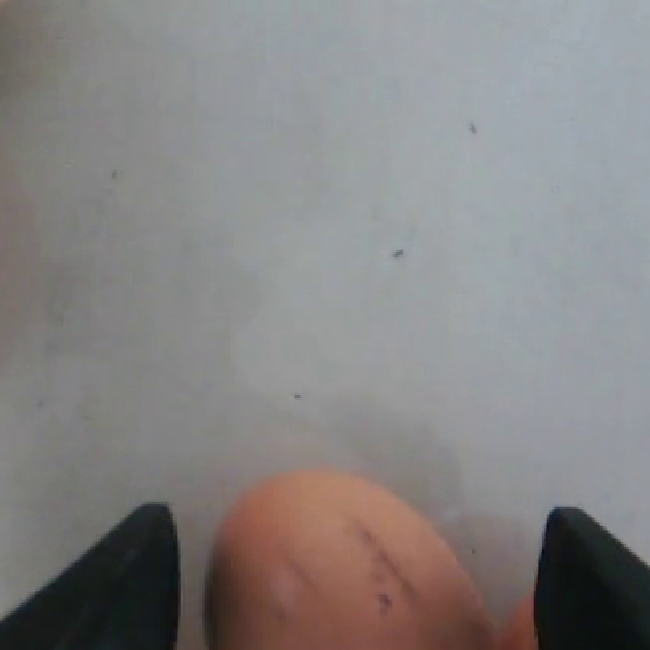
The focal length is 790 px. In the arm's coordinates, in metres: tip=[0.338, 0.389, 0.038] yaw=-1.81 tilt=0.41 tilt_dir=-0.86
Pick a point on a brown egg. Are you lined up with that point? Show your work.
Brown egg: pixel (345, 617)
Where the gripper would land: (363, 563)
Offset right in the picture ≈ -0.005 m
Offset up in the picture ≈ -0.003 m
Picture right, in the arm's axes = (cos(yaw), sin(yaw)) = (cos(-1.81), sin(-1.81)) = (-0.237, -0.972)
Picture up, in the arm's axes = (-sin(yaw), cos(yaw)) = (0.972, -0.237)
Move = offset right × picture right + offset up × picture up = -0.005 × (-0.237, -0.972) + (-0.003) × (0.972, -0.237) = (-0.002, 0.006) m
New position = tip + move = (0.338, 0.389) + (-0.002, 0.006) = (0.336, 0.395) m
Distance to move = √((-0.002)² + 0.006²) = 0.006 m
Lined up (within 0.02 m)? 0.006 < 0.02, so yes
